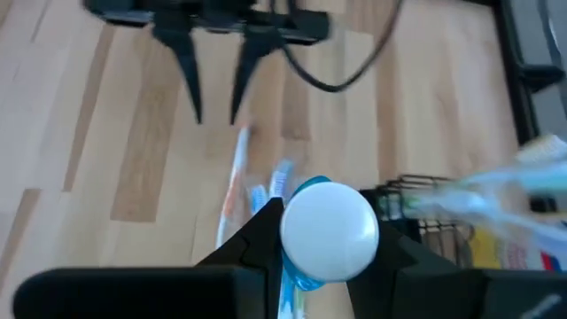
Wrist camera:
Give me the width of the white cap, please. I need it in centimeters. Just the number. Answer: 2.3
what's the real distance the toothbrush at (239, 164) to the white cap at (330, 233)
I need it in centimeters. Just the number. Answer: 28.3
